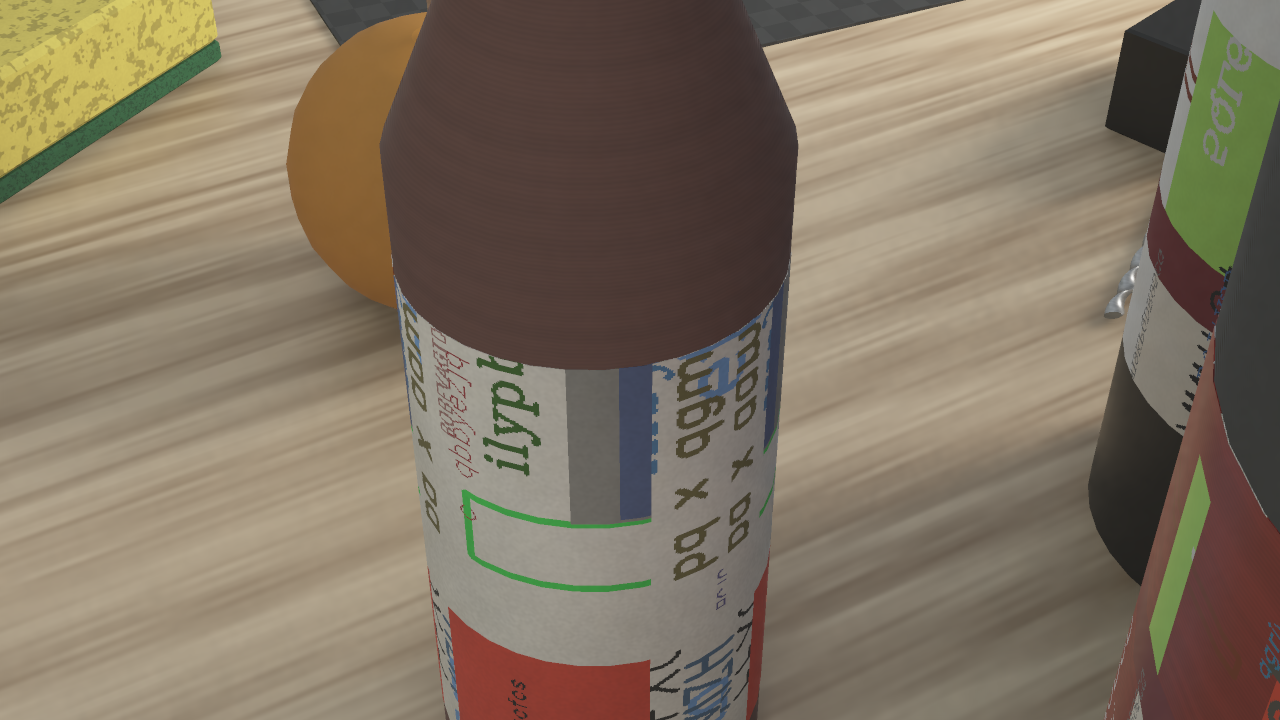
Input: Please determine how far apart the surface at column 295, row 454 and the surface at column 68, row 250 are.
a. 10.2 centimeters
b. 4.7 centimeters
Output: a.
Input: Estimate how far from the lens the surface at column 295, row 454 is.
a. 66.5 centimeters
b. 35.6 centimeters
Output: b.
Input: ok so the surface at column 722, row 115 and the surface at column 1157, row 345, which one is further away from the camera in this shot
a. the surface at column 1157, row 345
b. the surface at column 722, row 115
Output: a.
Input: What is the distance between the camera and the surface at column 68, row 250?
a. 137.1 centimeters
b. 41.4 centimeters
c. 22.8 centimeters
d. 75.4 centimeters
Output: b.
